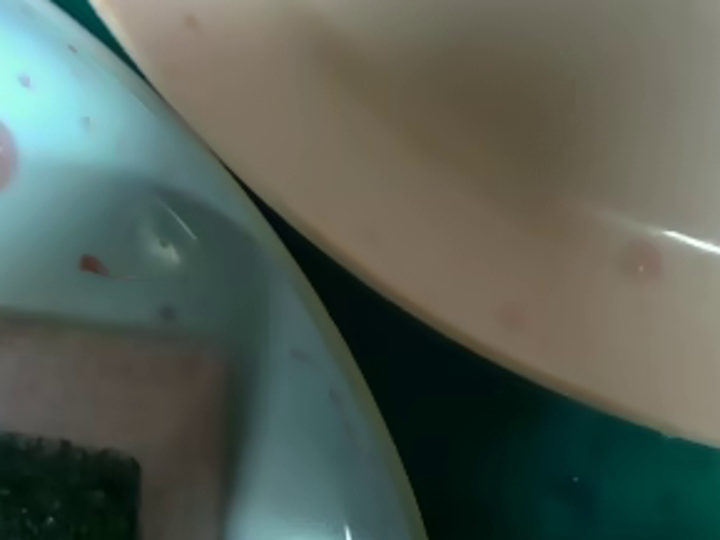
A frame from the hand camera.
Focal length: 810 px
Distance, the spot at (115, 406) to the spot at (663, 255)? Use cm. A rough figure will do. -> roughly 6 cm
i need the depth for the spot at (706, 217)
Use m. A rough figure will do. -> roughly 0.08 m
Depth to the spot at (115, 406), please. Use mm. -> roughly 86 mm
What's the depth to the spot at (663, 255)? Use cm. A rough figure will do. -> roughly 9 cm
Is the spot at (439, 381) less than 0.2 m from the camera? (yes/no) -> yes
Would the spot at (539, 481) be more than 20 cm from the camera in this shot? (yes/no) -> no
